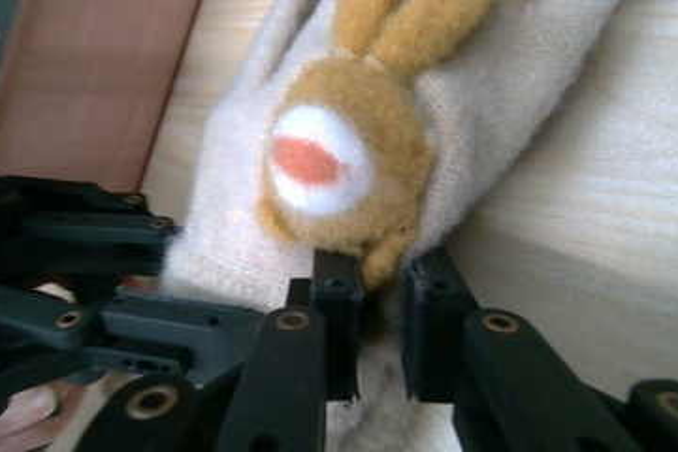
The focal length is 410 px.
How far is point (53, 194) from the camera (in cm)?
15.0
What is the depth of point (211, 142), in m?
0.124
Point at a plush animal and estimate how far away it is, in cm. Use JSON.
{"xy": [349, 155], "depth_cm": 8.6}
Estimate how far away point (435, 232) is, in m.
0.082
